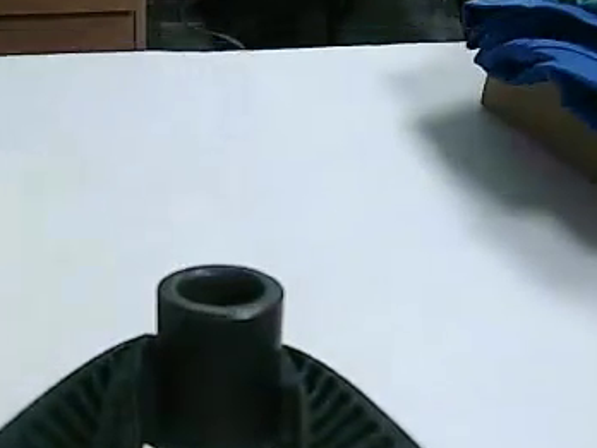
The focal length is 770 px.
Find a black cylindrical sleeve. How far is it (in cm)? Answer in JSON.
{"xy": [220, 318], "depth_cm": 11.7}
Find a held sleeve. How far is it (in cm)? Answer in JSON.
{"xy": [217, 404], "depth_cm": 12.1}
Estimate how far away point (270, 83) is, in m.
0.399
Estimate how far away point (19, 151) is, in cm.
34.6
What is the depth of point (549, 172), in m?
0.353
